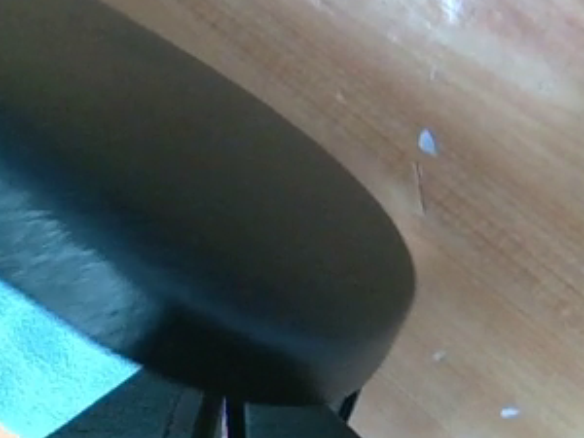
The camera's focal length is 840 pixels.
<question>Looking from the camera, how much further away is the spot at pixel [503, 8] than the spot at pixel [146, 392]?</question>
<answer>2.7 cm</answer>
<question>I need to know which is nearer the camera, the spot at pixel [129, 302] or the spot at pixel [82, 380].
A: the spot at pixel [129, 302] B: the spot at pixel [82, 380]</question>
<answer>A: the spot at pixel [129, 302]</answer>
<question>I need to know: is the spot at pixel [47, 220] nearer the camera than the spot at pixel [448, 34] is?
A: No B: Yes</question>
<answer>B: Yes</answer>
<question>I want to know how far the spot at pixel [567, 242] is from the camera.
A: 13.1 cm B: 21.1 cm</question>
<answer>A: 13.1 cm</answer>
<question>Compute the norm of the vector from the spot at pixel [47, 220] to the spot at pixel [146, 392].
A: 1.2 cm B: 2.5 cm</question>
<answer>B: 2.5 cm</answer>
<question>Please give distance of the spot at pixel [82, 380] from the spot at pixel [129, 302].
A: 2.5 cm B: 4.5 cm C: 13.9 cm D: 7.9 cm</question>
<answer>D: 7.9 cm</answer>
